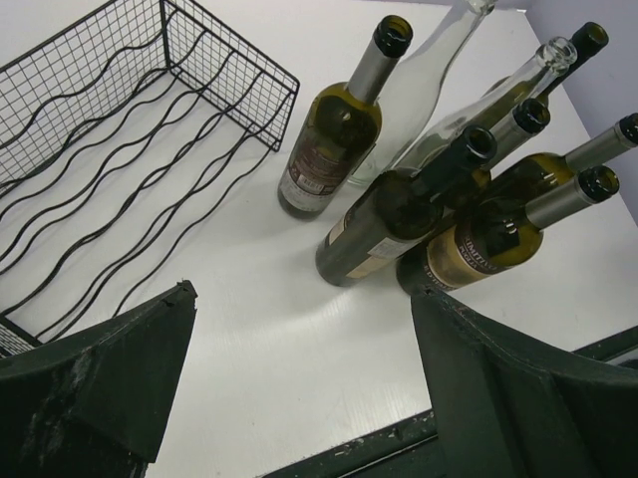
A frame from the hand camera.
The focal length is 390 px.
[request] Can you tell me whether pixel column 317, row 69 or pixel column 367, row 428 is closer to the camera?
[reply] Pixel column 367, row 428
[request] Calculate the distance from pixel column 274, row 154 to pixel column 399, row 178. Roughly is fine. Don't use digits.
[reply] Twenty-seven centimetres
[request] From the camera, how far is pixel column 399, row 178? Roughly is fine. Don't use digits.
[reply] Thirty-five centimetres
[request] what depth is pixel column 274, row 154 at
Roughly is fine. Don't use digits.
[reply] Fifty-seven centimetres
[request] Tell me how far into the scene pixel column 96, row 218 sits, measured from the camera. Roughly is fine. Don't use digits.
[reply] Forty-six centimetres
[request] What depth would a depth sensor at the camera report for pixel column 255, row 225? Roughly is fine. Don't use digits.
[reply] Fifty-two centimetres
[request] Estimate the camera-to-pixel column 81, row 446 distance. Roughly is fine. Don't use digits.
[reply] Eight centimetres
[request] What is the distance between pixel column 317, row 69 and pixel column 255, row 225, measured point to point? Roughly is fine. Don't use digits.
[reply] Thirty centimetres
